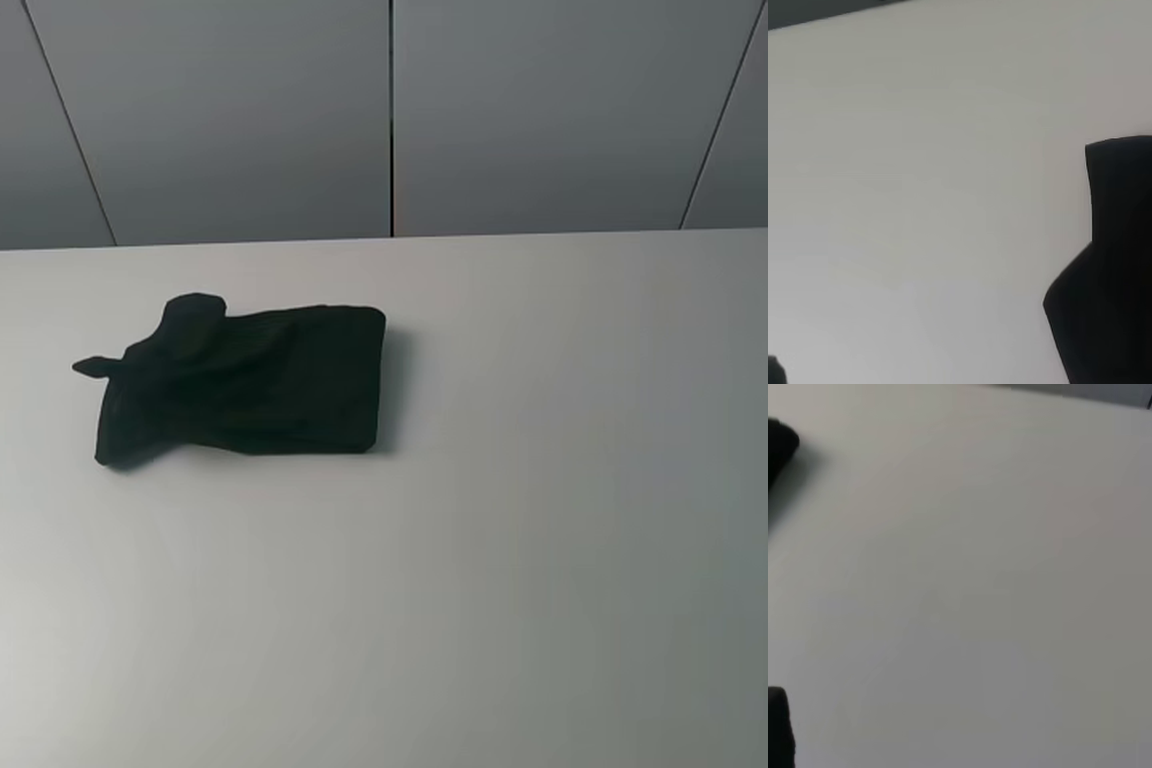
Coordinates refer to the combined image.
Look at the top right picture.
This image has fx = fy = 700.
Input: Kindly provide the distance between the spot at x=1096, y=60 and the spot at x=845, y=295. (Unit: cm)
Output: 23.5 cm
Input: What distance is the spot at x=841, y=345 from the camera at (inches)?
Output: 18.1 in
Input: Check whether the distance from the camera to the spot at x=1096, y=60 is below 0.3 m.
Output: no
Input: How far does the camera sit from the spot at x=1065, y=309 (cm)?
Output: 42.5 cm
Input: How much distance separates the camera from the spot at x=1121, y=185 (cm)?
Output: 42.0 cm
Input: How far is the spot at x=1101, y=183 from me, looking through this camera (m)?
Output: 0.424 m
